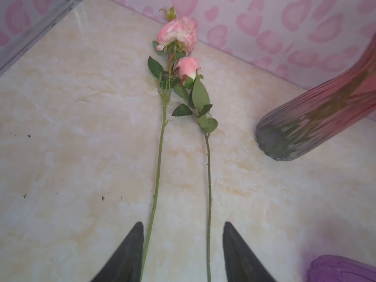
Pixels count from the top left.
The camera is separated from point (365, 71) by 0.200m.
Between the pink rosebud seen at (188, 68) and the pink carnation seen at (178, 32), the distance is 0.069m.
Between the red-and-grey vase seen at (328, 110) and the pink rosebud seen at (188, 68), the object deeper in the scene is the pink rosebud.
